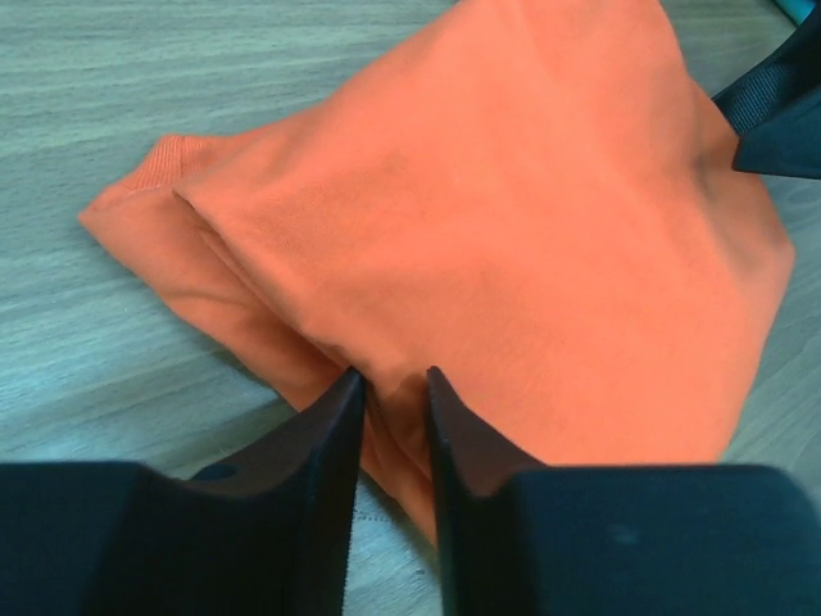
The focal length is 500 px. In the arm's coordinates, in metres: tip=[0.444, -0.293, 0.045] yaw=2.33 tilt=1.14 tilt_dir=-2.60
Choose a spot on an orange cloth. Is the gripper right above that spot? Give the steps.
Orange cloth: pixel (511, 208)
Spot straight below the gripper: (392, 377)
Gap right in the image ≈ 0.037 m
Gap up in the image ≈ 0.056 m
Image right, in the arm's axes = (cos(yaw), sin(yaw)) = (cos(2.33), sin(2.33)) = (-0.688, 0.725)
Image up, in the arm's axes = (-sin(yaw), cos(yaw)) = (-0.725, -0.688)
Move = gap right × image right + gap up × image up = 0.037 × (-0.688, 0.725) + 0.056 × (-0.725, -0.688) = (-0.066, -0.012) m
Goal = tip + move = (0.444, -0.293) + (-0.066, -0.012) = (0.378, -0.305) m
Distance to move = √((-0.066)² + (-0.012)²) = 0.067 m
Lined up (within 0.02 m)? 0.067 ≥ 0.02, so no
